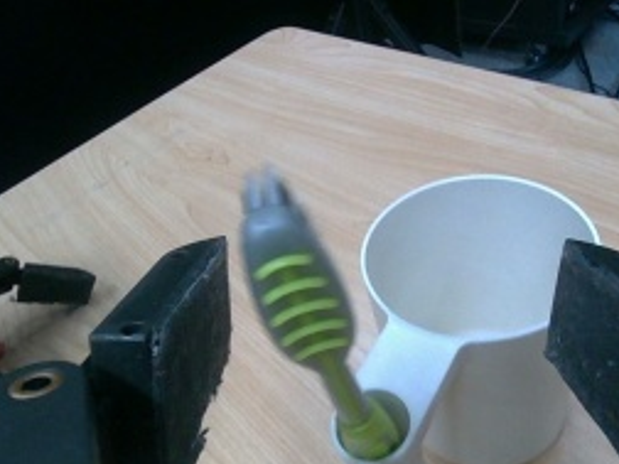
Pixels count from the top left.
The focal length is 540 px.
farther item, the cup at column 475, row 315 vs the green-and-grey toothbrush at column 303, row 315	cup
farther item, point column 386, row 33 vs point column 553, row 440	point column 386, row 33
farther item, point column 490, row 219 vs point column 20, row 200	point column 20, row 200
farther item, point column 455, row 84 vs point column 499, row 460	point column 455, row 84
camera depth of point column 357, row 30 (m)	1.466
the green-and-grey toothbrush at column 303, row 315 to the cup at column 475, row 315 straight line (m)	0.139
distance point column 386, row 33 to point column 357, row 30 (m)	0.081
